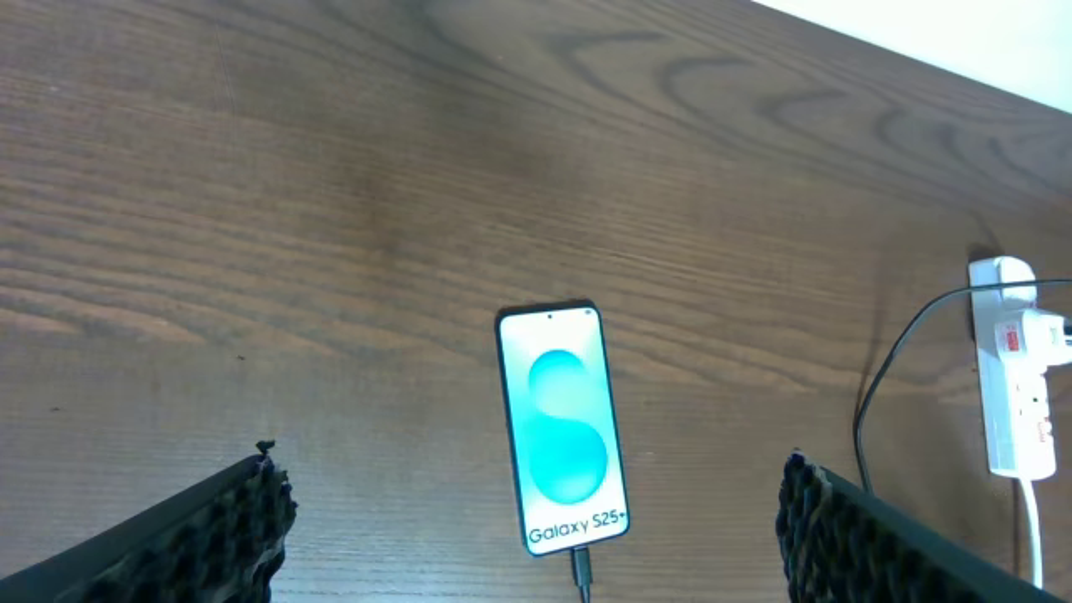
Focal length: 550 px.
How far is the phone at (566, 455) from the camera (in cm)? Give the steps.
Actual size ≈ 16.0 cm
Edges: (546, 305), (578, 545)
Apparent size = √((578 − 546)² + (545 − 305)²) = 242 px
Depth = focal length × actual size ÷ apparent size = 550 × 16.0 ÷ 242 = 36.4 cm
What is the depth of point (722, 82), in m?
0.467
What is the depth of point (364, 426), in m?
0.329
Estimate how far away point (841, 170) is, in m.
0.498
